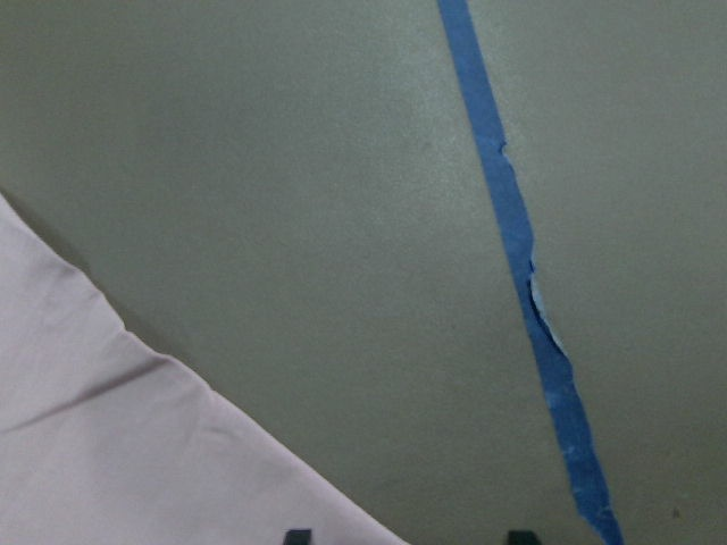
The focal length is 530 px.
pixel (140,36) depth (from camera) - 202 mm
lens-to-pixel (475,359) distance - 163 mm
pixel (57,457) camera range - 169 mm
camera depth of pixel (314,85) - 190 mm
